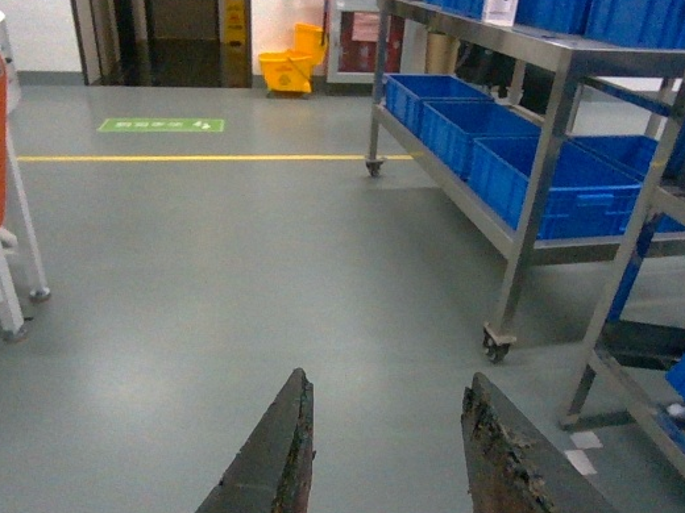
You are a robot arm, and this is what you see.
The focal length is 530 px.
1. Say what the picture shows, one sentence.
A robot gripper's two dark fingers in front of a smooth grey-green floor, with wheeled metal racks of blue bins on the right and a yellow mop bucket at the back.
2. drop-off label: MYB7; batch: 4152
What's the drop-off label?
MYB7
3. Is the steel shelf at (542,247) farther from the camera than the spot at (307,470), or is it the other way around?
steel shelf at (542,247)
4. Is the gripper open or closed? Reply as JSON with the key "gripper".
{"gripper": "open"}
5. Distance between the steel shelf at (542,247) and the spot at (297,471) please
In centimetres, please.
143
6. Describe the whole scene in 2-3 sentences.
It's an indoor work area with a smooth grey-green floor, crossed by a yellow line with a green floor marking beyond it. Metal racks on casters holding blue plastic bins stand on the right, and part of a white-legged item on wheels shows at the left edge. At the back are a yellow mop bucket, a doorway and a red and white cabinet, and two dark gripper fingers show at the bottom.
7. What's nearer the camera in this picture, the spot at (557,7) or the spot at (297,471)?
spot at (297,471)
